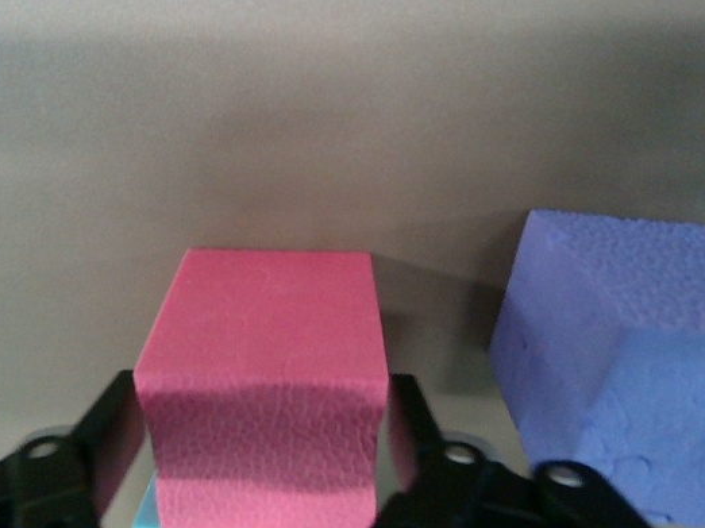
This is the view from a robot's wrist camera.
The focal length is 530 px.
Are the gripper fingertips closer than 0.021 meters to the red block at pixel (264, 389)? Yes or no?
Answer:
no
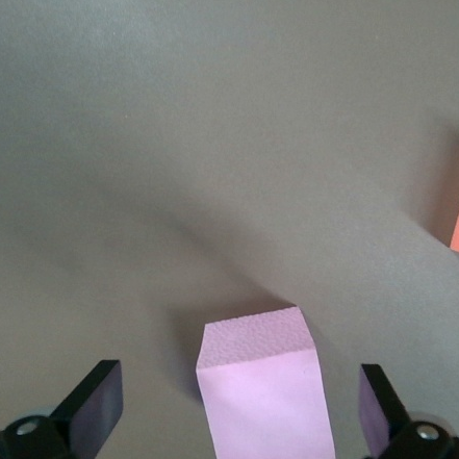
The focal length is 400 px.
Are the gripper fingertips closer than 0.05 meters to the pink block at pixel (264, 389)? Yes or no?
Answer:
yes
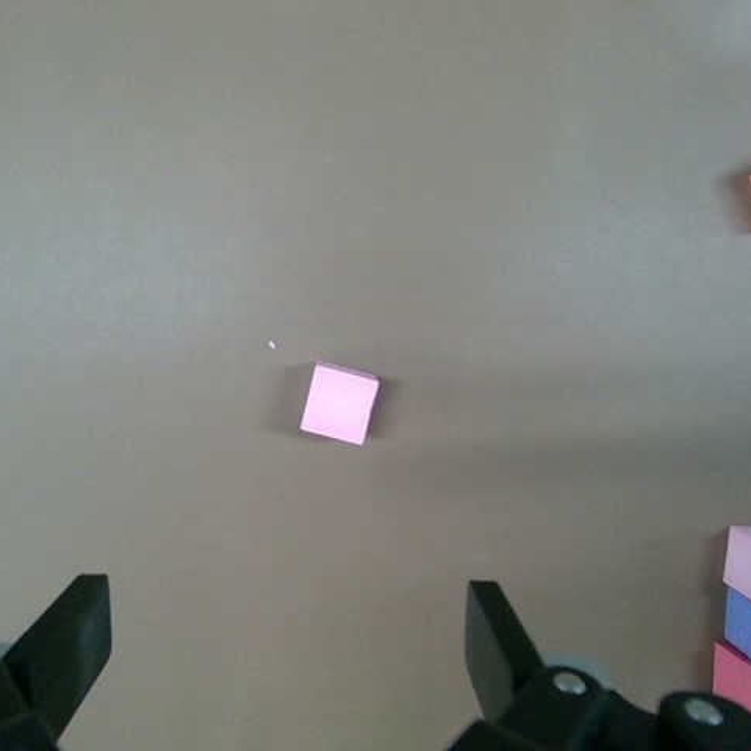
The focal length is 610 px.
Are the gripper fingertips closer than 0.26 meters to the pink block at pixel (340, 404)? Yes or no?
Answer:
no
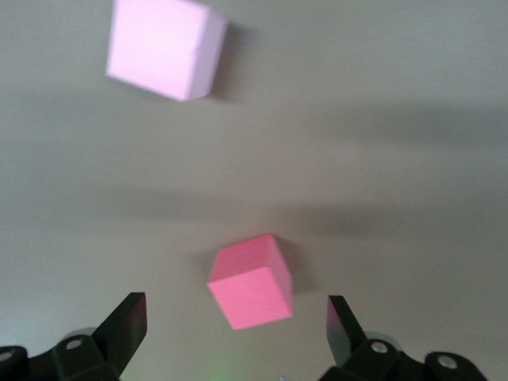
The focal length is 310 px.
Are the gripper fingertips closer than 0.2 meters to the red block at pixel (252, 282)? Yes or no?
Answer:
yes
